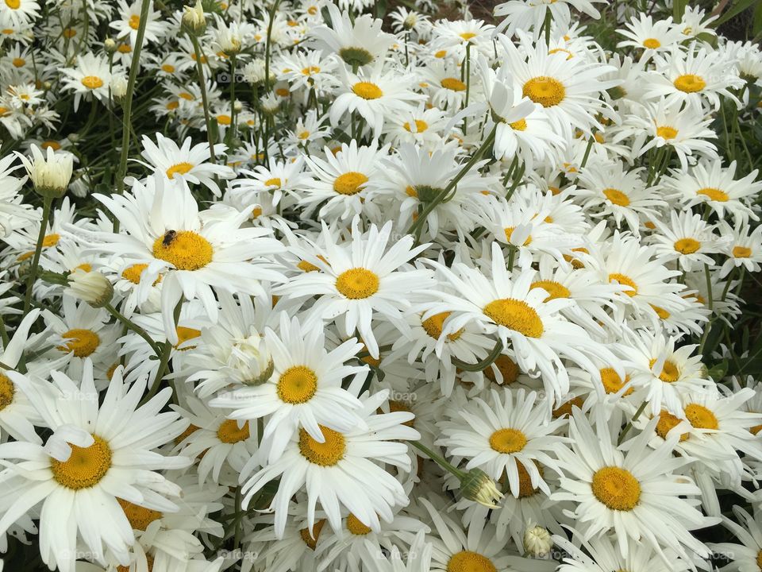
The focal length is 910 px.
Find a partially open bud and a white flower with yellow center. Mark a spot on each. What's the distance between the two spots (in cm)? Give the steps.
Partially open bud: pixel (48, 171), depth ≈ 39.1 cm
White flower with yellow center: pixel (519, 321), depth ≈ 38.6 cm
Difference in the image plane ≈ 21.1 cm
Depth difference = 39.1 − 38.6 = 0.5 cm
Total distance = √(difference in the image plane² + depth difference²) = √(21.1² + 0.5²) = 21.1 cm
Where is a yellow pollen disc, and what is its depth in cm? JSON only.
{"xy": [83, 465], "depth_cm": 34.4}
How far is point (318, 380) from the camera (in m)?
0.362
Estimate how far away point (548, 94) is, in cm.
46.4
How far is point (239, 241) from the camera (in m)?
0.378
